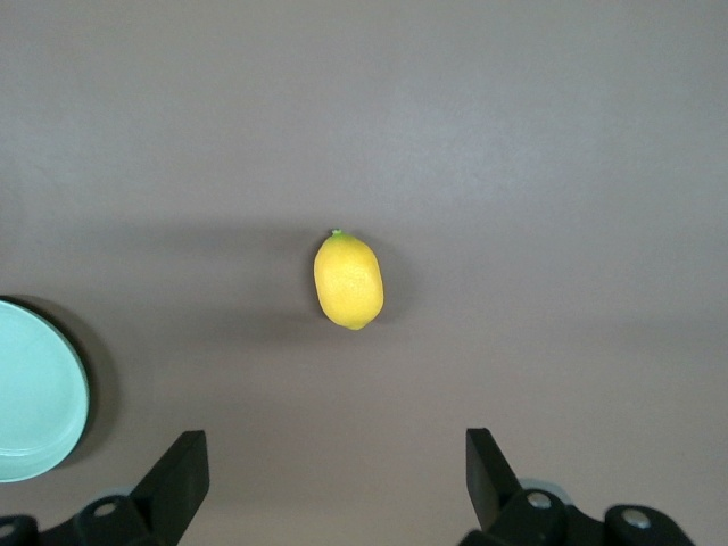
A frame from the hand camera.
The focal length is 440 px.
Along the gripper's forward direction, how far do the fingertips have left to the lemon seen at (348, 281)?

Approximately 22.3 cm.

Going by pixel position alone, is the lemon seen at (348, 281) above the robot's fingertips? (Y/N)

Y.

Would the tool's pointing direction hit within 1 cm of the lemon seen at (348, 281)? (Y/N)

N.

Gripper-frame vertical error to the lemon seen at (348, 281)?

Up 2.8 cm.

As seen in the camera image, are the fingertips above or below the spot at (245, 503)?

Above.

